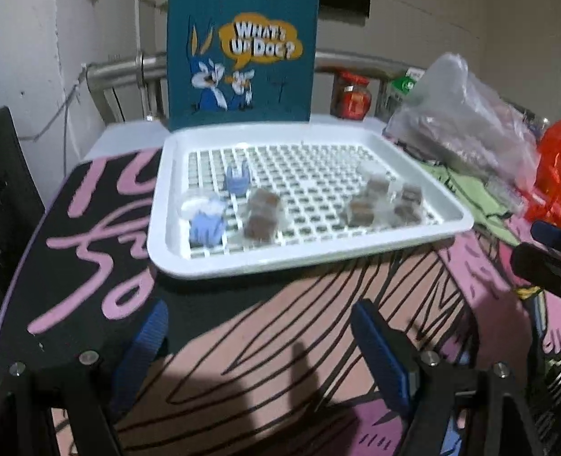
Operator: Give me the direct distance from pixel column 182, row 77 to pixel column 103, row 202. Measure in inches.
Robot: 10 in
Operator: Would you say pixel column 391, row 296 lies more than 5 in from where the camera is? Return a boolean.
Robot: True
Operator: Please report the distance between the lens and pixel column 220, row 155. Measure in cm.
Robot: 35 cm
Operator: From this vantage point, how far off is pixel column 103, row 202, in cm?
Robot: 27 cm
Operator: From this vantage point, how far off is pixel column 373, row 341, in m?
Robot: 0.09 m
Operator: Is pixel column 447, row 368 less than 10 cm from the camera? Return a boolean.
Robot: True
